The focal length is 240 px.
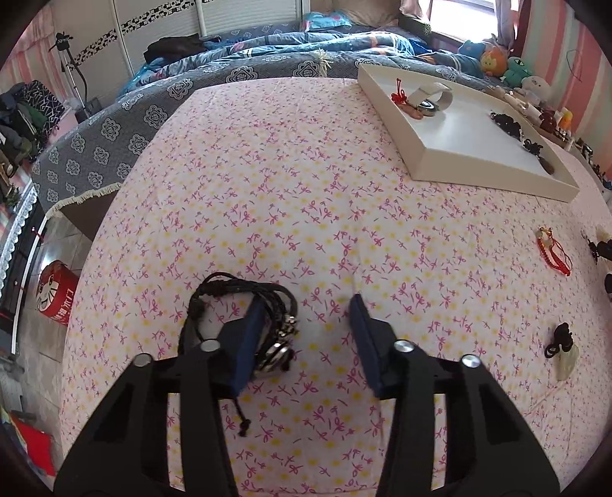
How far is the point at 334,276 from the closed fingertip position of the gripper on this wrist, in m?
0.024

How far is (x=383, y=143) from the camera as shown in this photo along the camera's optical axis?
0.206 meters

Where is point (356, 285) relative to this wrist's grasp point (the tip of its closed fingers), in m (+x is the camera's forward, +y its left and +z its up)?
(0.002, -0.030, 0.011)

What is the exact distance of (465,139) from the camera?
22.4 centimetres

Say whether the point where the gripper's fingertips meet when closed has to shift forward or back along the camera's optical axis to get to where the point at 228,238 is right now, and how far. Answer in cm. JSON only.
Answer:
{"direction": "forward", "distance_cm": 2.0}

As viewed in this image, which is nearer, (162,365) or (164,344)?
(162,365)

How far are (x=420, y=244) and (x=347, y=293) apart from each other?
63mm

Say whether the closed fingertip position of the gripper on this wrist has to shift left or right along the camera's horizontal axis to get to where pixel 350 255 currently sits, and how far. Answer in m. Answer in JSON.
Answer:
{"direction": "right", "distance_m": 0.028}

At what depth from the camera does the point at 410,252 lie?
0.471ft

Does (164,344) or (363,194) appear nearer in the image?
(164,344)

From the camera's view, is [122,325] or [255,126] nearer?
[122,325]

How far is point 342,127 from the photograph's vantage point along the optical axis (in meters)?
0.220

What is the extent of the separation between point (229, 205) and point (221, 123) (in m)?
0.135

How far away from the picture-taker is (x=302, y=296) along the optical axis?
13.0 cm

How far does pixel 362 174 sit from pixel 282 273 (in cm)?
10.4

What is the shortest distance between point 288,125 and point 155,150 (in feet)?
0.508

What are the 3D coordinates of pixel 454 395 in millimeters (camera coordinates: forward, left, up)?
(55, -50, -51)

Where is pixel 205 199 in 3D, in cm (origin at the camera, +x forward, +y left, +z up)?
(17.0, 7.7, 3.4)

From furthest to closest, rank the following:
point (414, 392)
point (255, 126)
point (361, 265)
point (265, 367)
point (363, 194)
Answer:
point (255, 126)
point (363, 194)
point (361, 265)
point (265, 367)
point (414, 392)

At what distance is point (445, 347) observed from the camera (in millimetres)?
110

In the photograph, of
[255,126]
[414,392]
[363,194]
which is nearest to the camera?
[414,392]

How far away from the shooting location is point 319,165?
0.188 m

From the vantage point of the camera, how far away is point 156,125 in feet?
1.746

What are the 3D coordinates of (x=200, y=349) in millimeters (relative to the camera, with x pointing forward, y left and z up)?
(72, 37, -37)

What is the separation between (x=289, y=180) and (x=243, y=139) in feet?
0.263

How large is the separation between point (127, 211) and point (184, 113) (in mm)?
180

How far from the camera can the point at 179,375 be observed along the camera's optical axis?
0.062 metres
